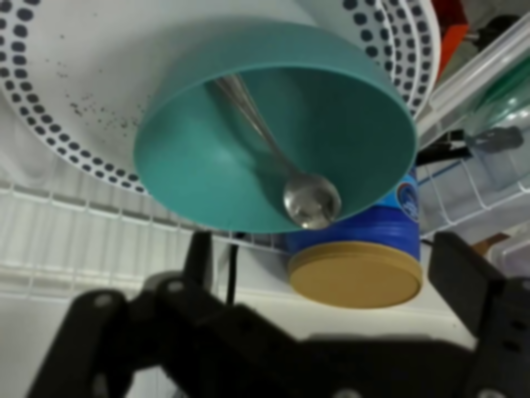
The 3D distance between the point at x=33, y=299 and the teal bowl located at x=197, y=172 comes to 20cm.
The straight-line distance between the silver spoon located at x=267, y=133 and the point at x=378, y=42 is 9cm.
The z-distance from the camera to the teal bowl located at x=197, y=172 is 31cm.
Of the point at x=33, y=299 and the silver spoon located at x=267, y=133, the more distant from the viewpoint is the point at x=33, y=299.
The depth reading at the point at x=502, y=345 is 9cm.
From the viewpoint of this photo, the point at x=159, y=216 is 47cm away.
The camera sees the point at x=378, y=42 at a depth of 25cm.
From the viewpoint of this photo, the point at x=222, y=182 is 33cm away.
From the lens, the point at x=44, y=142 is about 31cm away.
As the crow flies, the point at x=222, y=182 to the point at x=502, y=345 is 26cm.
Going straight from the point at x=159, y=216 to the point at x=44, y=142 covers 18cm.
